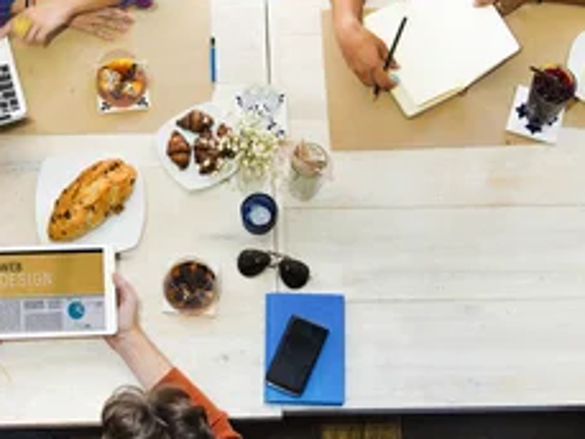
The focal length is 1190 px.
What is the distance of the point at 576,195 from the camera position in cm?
214

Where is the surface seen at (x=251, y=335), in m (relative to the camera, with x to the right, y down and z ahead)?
(-0.07, 0.20, 2.03)

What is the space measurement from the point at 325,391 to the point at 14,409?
52cm

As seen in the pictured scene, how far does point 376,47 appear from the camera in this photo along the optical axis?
217 cm

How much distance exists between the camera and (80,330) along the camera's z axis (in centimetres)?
197

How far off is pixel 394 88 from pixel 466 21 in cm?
18

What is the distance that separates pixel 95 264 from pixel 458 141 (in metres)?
0.68

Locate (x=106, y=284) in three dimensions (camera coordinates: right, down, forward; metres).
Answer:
(-0.31, 0.11, 1.99)

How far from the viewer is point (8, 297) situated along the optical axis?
6.51ft

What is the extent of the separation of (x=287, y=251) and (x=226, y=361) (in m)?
0.22

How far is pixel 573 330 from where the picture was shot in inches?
81.5

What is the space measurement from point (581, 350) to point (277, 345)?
20.3 inches

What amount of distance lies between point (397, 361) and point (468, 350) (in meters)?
0.12

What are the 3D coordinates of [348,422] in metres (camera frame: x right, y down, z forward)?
(0.12, 0.46, 2.72)

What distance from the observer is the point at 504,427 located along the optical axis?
279 centimetres

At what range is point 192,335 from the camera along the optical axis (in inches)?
79.4

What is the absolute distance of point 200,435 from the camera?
5.51ft

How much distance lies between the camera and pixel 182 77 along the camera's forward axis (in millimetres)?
2172
